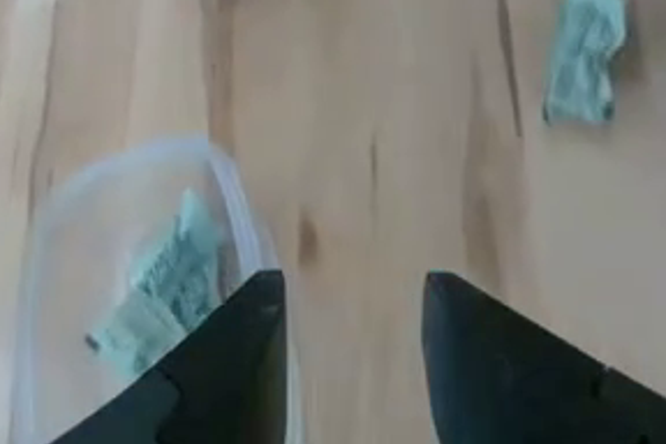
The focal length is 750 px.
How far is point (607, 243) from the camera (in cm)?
24.3
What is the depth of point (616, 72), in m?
0.260
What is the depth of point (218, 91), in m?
0.334
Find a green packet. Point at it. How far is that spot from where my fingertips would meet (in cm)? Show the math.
Where the fingertips would meet: at (358, 304), depth ≈ 11.0 cm
Green packet: at (172, 301), depth ≈ 29.4 cm
Ahead = object depth - fingertip depth = 29.4 - 11.0 = 18.4 cm
Right of the fingertips ≈ -5.6 cm
Down from the fingertips ≈ 3.1 cm
Total distance = √(ahead² + right² + down²) = √(18.4² + (-5.6)² + 3.1²) = 19.5 cm
